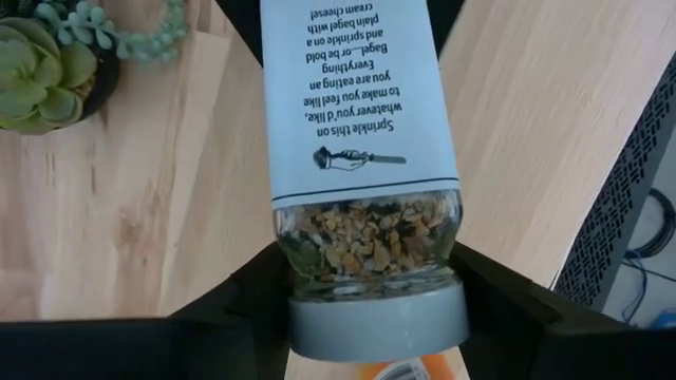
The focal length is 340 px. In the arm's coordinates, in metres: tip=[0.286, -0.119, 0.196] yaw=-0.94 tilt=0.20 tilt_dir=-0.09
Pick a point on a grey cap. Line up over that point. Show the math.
Grey cap: at (379, 326)
Where the gripper would land: (372, 249)
Error right in the picture ≈ -0.009 m, ignoring height (the point only appears right of the landing spot because of the viewpoint)
Error up in the picture ≈ 0.000 m
Picture right, in the arm's axes = (cos(yaw), sin(yaw)) = (cos(-0.94), sin(-0.94)) = (0.590, -0.808)
Picture up, in the arm's axes = (-sin(yaw), cos(yaw)) = (0.808, 0.590)
Move = error right × picture right + error up × picture up = -0.009 × (0.590, -0.808) + 0.000 × (0.808, 0.590) = (-0.005, 0.007) m
Target = tip + move = (0.286, -0.119) + (-0.005, 0.007) = (0.281, -0.112) m
Distance to move = √((-0.005)² + 0.007²) = 0.009 m
Lined up before moving (within 0.02 m)? 0.009 < 0.02, so yes
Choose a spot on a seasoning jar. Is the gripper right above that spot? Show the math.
Seasoning jar: at (364, 170)
Where the gripper would land: (372, 249)
Error right in the picture ≈ -0.009 m
Error up in the picture ≈ 0.030 m
Picture right, in the arm's axes = (cos(yaw), sin(yaw)) = (cos(-0.94), sin(-0.94)) = (0.590, -0.808)
Picture up, in the arm's axes = (-sin(yaw), cos(yaw)) = (0.808, 0.590)
Move = error right × picture right + error up × picture up = -0.009 × (0.590, -0.808) + 0.030 × (0.808, 0.590) = (0.019, 0.025) m
Target = tip + move = (0.286, -0.119) + (0.019, 0.025) = (0.305, -0.094) m
Distance to move = √(0.019² + 0.025²) = 0.031 m
Lined up (within 0.02 m)? 0.031 ≥ 0.02, so no
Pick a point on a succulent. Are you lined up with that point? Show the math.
Succulent: at (45, 65)
Where the gripper would land: (372, 249)
Error right in the picture ≈ -0.164 m
Error up in the picture ≈ 0.071 m
Picture right, in the arm's axes = (cos(yaw), sin(yaw)) = (cos(-0.94), sin(-0.94)) = (0.590, -0.808)
Picture up, in the arm's axes = (-sin(yaw), cos(yaw)) = (0.808, 0.590)
Move = error right × picture right + error up × picture up = -0.164 × (0.590, -0.808) + 0.071 × (0.808, 0.590) = (-0.039, 0.174) m
Target = tip + move = (0.286, -0.119) + (-0.039, 0.174) = (0.247, 0.055) m
Distance to move = √((-0.039)² + 0.174²) = 0.178 m
Lined up (within 0.02 m)? 0.178 ≥ 0.02, so no
